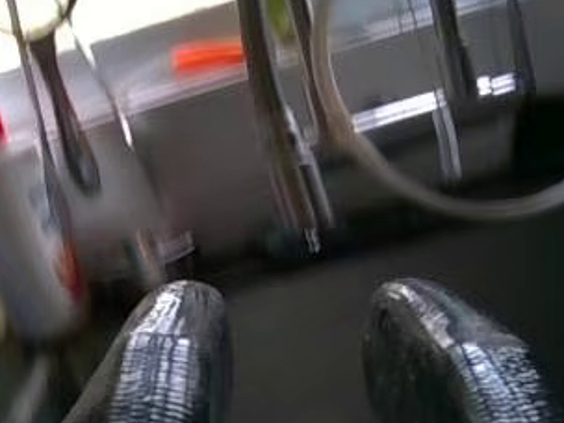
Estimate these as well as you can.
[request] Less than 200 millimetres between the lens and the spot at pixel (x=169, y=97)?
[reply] no
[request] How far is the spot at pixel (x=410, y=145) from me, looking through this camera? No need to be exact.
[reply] 523 millimetres
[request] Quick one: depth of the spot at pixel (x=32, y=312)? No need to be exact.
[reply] 492 millimetres
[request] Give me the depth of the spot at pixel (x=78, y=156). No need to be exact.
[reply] 531 millimetres
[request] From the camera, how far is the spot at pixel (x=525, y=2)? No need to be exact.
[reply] 546 millimetres
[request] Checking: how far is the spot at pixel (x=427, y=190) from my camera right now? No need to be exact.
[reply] 506 millimetres
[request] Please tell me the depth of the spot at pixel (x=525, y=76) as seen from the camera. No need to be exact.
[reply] 534 millimetres
